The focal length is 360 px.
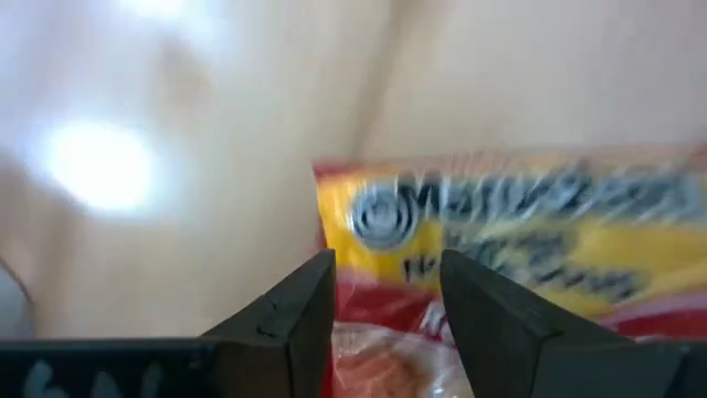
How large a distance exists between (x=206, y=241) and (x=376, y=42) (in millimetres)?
117

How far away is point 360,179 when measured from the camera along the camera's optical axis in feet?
0.444

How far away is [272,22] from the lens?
14.8 cm

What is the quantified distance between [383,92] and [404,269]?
67 mm

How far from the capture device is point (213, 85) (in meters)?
0.160

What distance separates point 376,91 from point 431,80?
0.021 meters

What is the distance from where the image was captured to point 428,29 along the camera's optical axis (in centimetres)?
13.0

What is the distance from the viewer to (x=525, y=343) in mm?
62

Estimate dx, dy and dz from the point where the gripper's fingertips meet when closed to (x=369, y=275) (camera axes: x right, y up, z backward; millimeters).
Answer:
(-5, -8, -24)

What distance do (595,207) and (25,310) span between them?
30.7 cm

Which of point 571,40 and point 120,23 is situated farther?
point 120,23

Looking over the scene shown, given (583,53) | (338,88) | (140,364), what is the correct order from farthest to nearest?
(338,88) > (583,53) > (140,364)

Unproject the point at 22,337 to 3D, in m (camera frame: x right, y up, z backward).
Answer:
(-0.209, -0.085, -0.222)

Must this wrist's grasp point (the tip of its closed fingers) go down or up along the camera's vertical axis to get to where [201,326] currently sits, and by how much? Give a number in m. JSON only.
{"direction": "down", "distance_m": 0.043}

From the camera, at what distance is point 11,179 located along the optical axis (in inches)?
8.22

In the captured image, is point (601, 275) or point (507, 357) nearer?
point (507, 357)

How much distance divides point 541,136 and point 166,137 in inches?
6.41

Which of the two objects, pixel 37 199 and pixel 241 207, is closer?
pixel 241 207

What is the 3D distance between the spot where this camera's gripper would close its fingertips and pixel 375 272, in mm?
24

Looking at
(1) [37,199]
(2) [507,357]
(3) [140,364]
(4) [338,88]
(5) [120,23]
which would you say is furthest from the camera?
(1) [37,199]

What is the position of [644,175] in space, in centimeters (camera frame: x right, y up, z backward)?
(9.3, 0.9, -11.4)

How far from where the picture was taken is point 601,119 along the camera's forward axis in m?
0.116

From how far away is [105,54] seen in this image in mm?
177

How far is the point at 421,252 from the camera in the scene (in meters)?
0.131

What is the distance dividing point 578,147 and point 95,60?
222mm

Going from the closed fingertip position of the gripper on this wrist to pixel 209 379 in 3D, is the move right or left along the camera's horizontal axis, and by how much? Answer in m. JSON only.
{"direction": "left", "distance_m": 0.025}

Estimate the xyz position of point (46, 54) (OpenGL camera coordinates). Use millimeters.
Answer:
(-165, 79, -189)
